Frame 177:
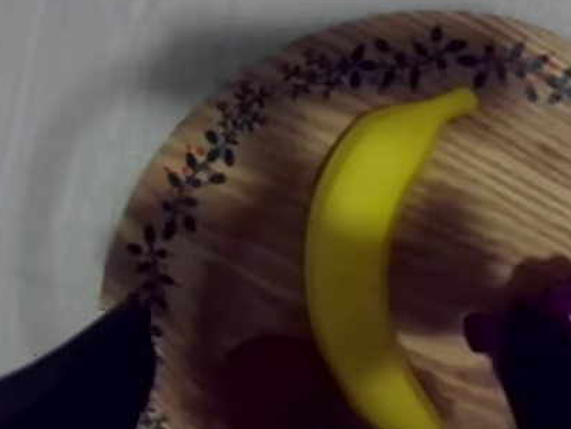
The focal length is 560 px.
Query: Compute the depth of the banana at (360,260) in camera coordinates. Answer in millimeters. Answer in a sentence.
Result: The camera is separated from the banana at (360,260) by 200 mm.
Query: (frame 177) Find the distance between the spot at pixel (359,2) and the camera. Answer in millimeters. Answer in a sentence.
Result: The depth at the spot at pixel (359,2) is 231 mm.
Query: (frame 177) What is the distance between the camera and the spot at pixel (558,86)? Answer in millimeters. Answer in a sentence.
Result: The spot at pixel (558,86) has a depth from the camera of 206 mm.
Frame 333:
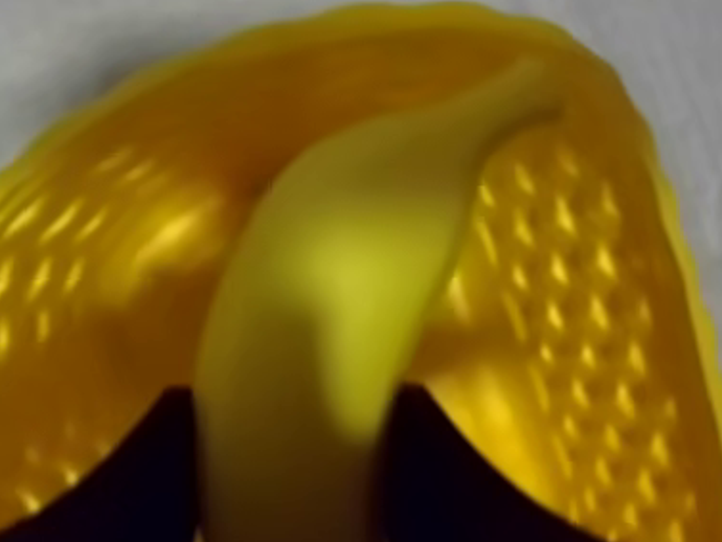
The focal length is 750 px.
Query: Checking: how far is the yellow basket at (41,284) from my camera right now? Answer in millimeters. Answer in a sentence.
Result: The yellow basket at (41,284) appears at a camera distance of 201 mm.
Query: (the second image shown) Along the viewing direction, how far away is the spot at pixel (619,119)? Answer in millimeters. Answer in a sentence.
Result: The depth of the spot at pixel (619,119) is 161 mm.
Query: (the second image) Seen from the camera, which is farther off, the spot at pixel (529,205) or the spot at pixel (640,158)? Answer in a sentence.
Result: Of the spot at pixel (529,205) and the spot at pixel (640,158), the more distant from the viewpoint is the spot at pixel (529,205).
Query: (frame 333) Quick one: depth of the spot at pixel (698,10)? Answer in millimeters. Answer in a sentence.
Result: Relative to the camera, the spot at pixel (698,10) sits at a depth of 278 mm.
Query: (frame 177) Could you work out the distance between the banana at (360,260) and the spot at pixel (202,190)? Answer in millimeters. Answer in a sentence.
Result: The banana at (360,260) and the spot at pixel (202,190) sit about 78 mm from each other.
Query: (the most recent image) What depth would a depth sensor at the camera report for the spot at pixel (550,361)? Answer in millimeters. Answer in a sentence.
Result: By my estimate, the spot at pixel (550,361) is 240 mm from the camera.
